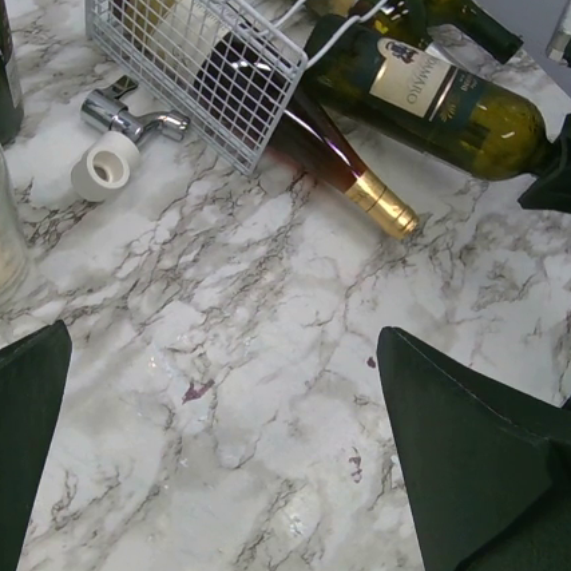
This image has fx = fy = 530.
If someone accidentally deleted half the image and the gold cap at (397,219) vanished, which half went, right or left?
right
To back away from the amber wine bottle at (377,79), should the gripper move toward the right or left side of the image?
left
If I push the rack at (166,6) from its left side, will it move toward the centre or away from the centre of the photo?
toward the centre
